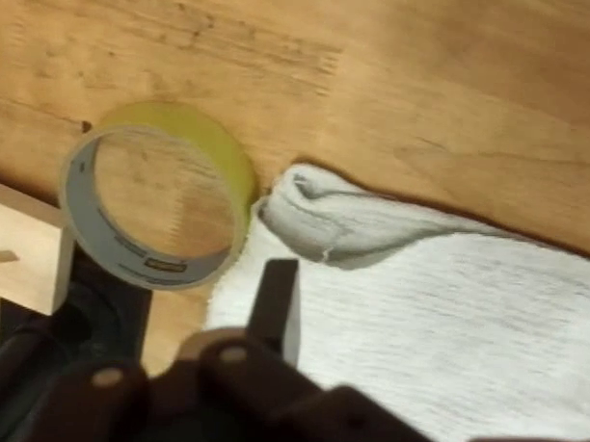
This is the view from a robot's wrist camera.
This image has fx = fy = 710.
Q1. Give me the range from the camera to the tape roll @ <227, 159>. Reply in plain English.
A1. The tape roll @ <227, 159> sits about 29.1 centimetres away.

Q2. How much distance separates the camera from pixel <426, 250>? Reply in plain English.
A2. The camera is 29.3 centimetres from pixel <426, 250>.

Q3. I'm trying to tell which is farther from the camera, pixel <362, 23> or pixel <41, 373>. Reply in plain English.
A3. pixel <41, 373>

